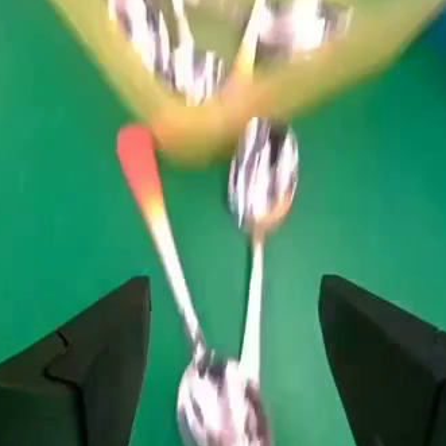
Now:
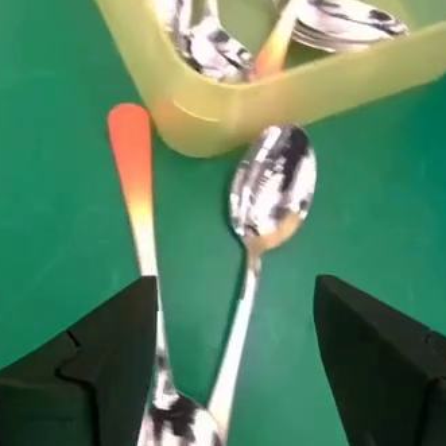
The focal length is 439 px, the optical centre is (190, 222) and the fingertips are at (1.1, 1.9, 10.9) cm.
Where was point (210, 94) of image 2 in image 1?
[192, 107]
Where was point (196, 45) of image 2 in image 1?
[178, 67]
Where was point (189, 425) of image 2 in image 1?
[224, 372]
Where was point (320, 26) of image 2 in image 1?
[279, 32]
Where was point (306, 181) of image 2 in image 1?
[290, 164]
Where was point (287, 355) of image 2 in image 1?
[302, 310]
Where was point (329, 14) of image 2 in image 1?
[285, 21]
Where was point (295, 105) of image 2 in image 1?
[270, 103]
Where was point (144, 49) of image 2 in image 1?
[133, 81]
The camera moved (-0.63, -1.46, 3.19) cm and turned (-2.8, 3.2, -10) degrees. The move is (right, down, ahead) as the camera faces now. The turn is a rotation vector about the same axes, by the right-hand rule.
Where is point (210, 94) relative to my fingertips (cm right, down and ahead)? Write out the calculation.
Same point in image 1: (192, 107)
Lens distortion: small
Without the rotation = (192, 107) rotated by (2.8, -3.2, 10) degrees = (190, 84)
Disparity in x = 190 - 210 = -20 px
Pixels from centre = 190 - 190 = 0 px
Depth = (focal length × move right - pixels from centre × move ahead) / disparity = (439 × (-0.63) - 0 × 3.19) / (-20) = (-276.57 - 0) / (-20) = -276.57 / (-20) = 13.8 cm
Right of the camera = (x - centre x) × depth / focal length = (210 - 190) × 13.8 / 439 = 0.6 cm
Down from the camera = (y - centre y) × depth / focal length = (94 - 222) × 13.8 / 439 = -4.0 cm
Offset = (right, down, depth) - fingertips = (0.6, -4.0, 13.8) - (1.1, 1.9, 10.9) = (-0.5, -5.9, 2.9) cm
Would the fingertips close on that exact spot? no
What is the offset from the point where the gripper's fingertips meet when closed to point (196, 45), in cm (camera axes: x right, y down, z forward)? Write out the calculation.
Same point in image 1: (178, 67)
Lens distortion: small, but the shift is too small to rely on once the turn is undone
Depth by eye ≈ 19.8 cm
Right of the camera = (x - centre x) × depth / focal length = (196 - 190) × 19.8 / 439 = 0.3 cm
Down from the camera = (y - centre y) × depth / focal length = (45 - 222) × 19.8 / 439 = -8.0 cm
Offset = (right, down, depth) - fingertips = (0.3, -8.0, 19.8) - (1.1, 1.9, 10.9) = (-0.8, -9.9, 8.9) cm
Would the fingertips close on that exact spot? no
